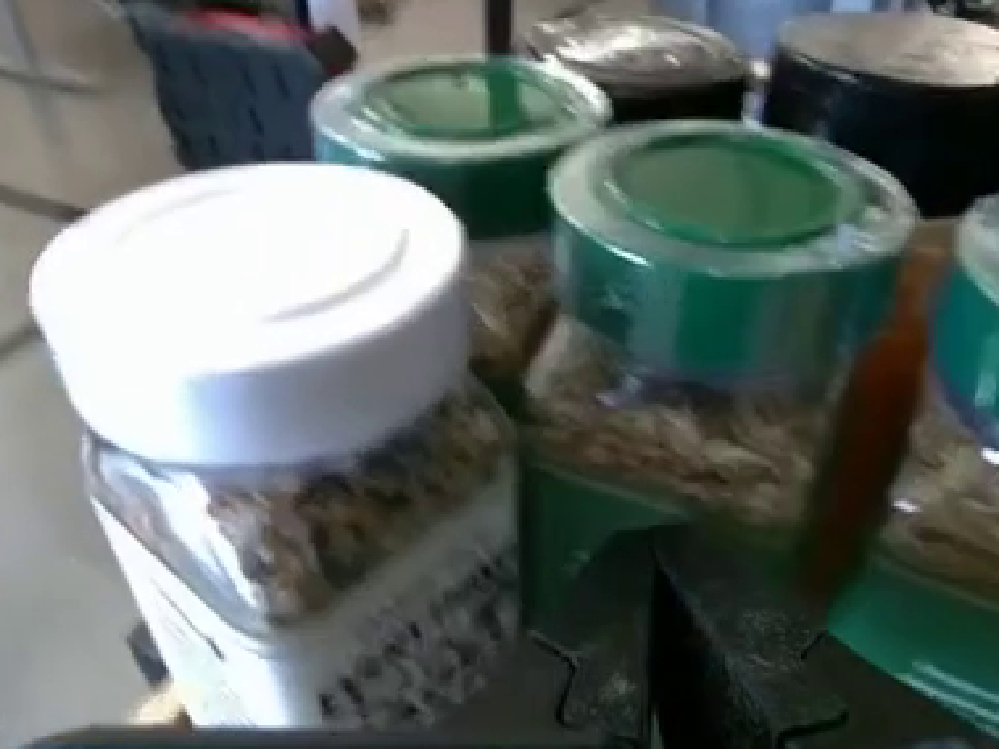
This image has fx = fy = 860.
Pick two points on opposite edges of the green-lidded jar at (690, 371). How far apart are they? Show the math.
True size ~ 3.9 cm
Endpoints: (538, 354), (839, 389)
Size in pixels = sqrt((839 - 538)**2 + (389 - 354)**2) = 303 px
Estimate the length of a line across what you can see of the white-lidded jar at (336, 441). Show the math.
True size ~ 4.7 cm
Endpoints: (94, 499), (494, 404)
Size in pixels = sqrt((494 - 94)**2 + (499 - 404)**2) = 411 px
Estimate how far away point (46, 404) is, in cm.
156.4
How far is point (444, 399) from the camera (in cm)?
9.9
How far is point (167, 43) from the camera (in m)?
2.072
